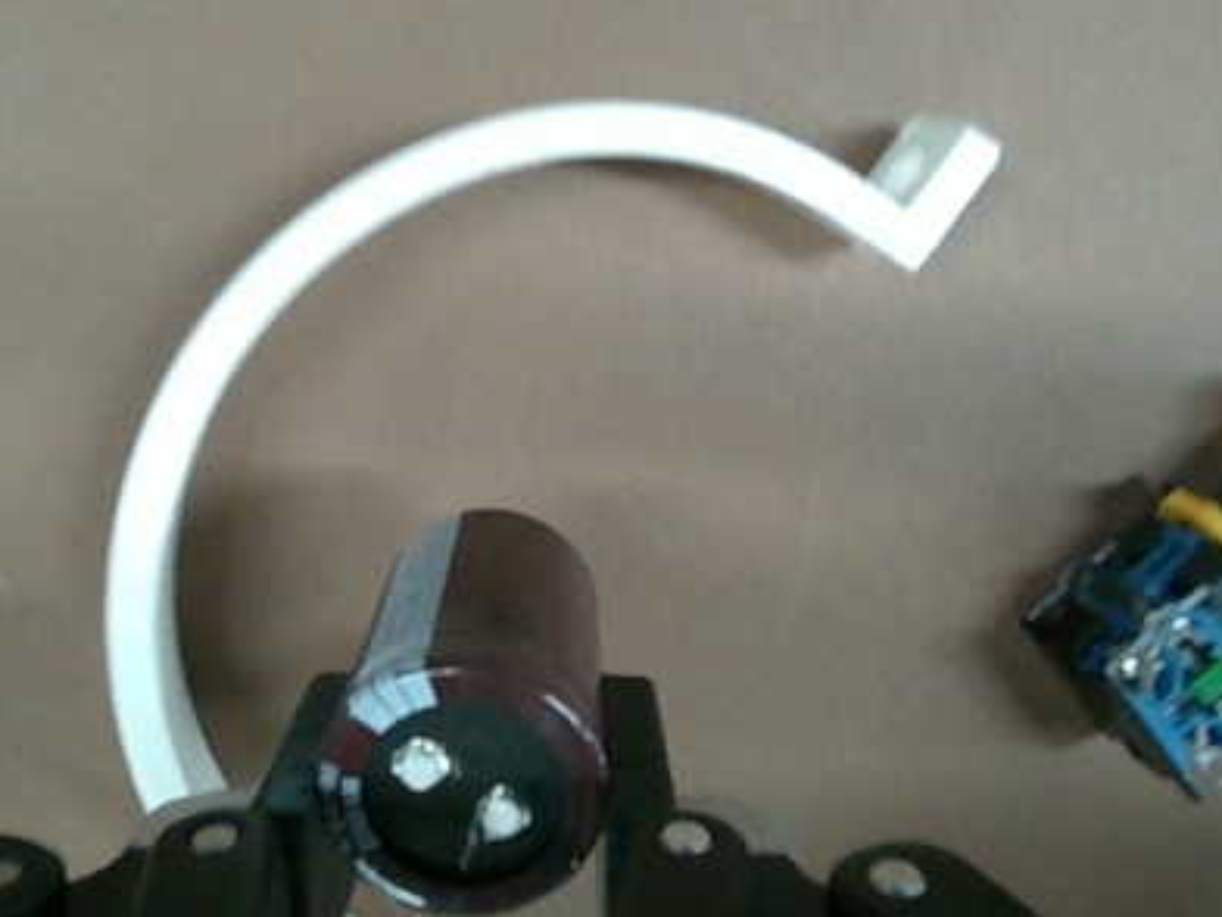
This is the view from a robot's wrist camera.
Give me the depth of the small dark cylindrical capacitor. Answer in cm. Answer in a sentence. The estimated depth of the small dark cylindrical capacitor from the camera is 12.3 cm.
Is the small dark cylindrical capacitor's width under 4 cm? Yep.
